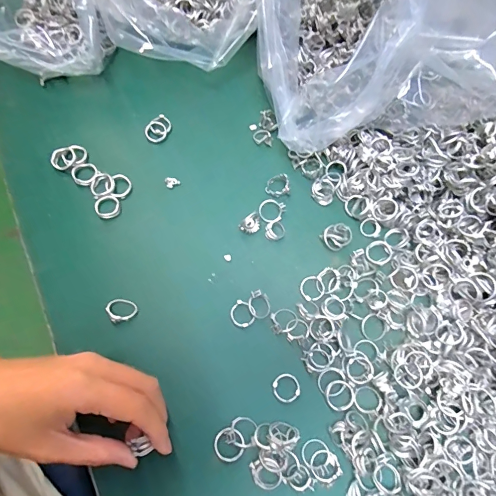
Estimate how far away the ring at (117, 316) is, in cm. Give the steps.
Endpoints: (105, 310), (138, 310)
Actual span ≈ 2.7 cm
Apparent span = 138 - 105 = 33 px
Focal length ≈ 390 px
Distance from the camera = focal length · actual span / apparent span = 390 · 2.7 / 33 = 31.9 cm
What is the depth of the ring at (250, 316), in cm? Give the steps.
Endpoints: (236, 301), (248, 327)
Actual span ≈ 2.4 cm
Apparent span = √((248 - 236)² + (327 - 301)²) = 29 px
Distance from the camera = focal length · actual span / apparent span = 390 · 2.4 / 29 = 32.3 cm
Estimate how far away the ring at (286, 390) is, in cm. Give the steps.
Endpoints: (286, 373), (286, 403)
Actual span ≈ 2.4 cm
Apparent span = 403 - 373 = 30 px
Distance from the camera = focal length · actual span / apparent span = 390 · 2.4 / 30 = 31.2 cm
